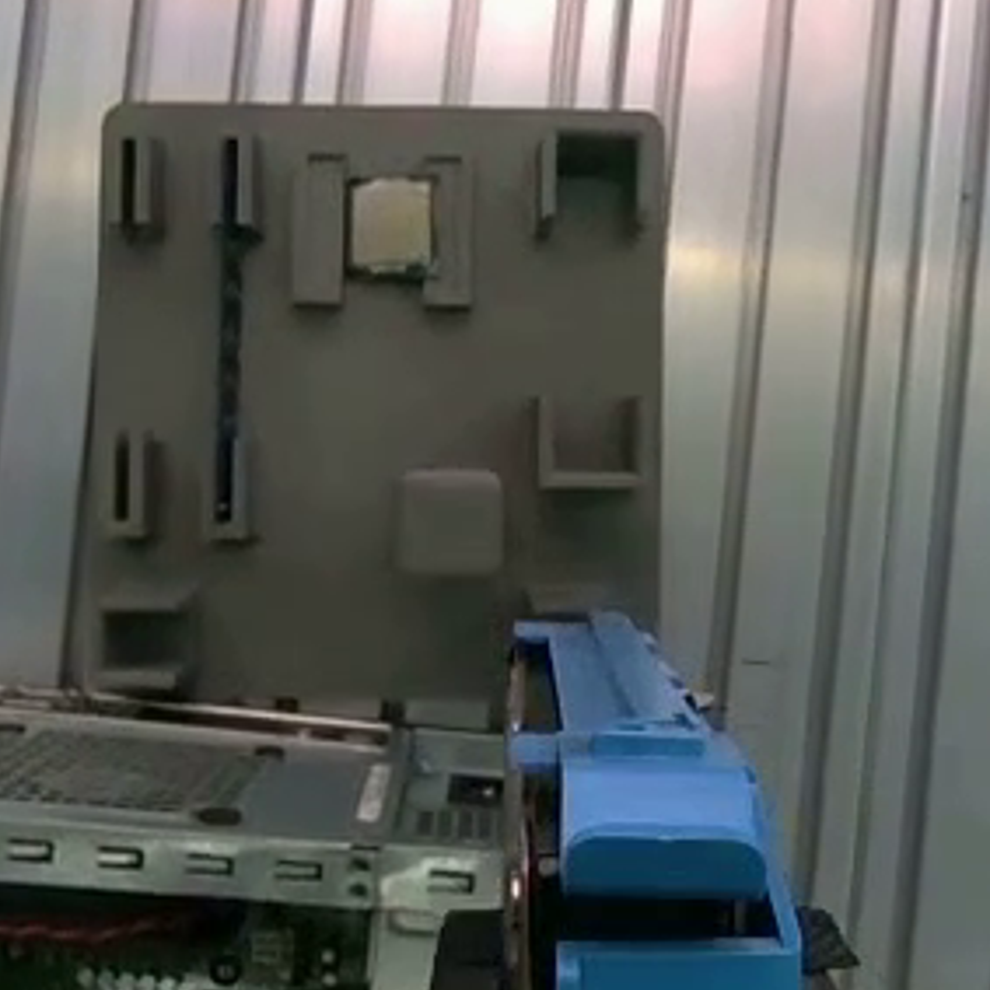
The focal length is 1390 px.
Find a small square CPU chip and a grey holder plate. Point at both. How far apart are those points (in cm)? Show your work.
Small square CPU chip: at (397, 222), depth: about 50.2 cm
Grey holder plate: at (376, 390), depth: about 51.0 cm
Gap in the image plane: about 6.1 cm
Depth gap = 51.0 - 50.2 = 0.8 cm
Total distance = sqrt(gap in the image plane^2 + depth gap^2) = sqrt(6.1^2 + 0.8^2) = 6.2 cm
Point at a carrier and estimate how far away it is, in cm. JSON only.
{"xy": [652, 967], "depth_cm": 11.7}
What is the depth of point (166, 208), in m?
0.508
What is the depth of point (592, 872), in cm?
11.9
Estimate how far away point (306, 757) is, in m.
0.433
